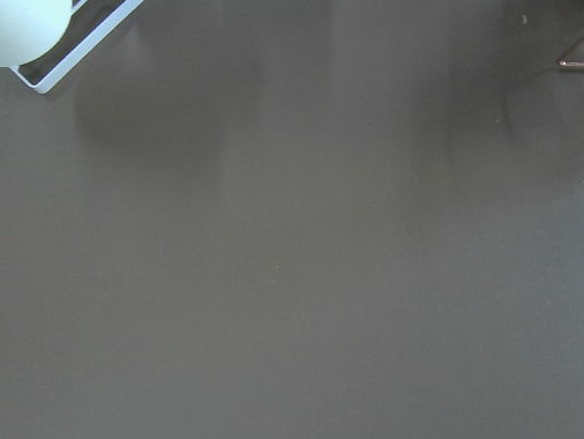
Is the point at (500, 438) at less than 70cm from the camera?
yes

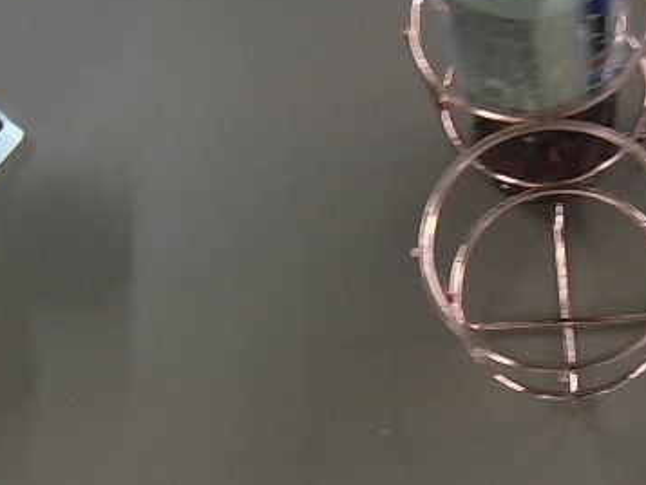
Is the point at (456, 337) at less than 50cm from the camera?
yes

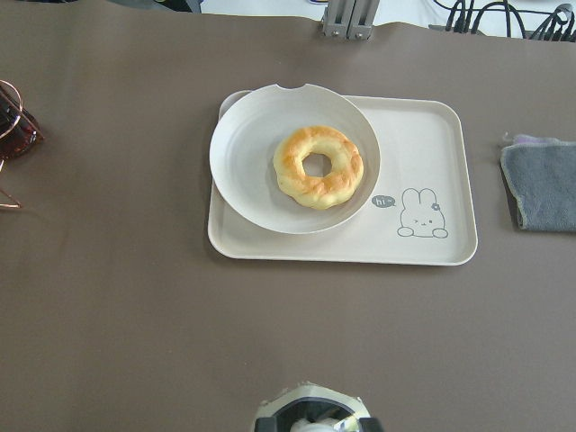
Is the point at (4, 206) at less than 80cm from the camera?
yes

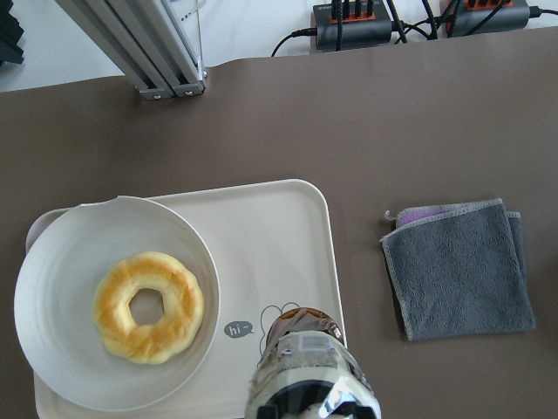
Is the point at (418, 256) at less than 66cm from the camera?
yes

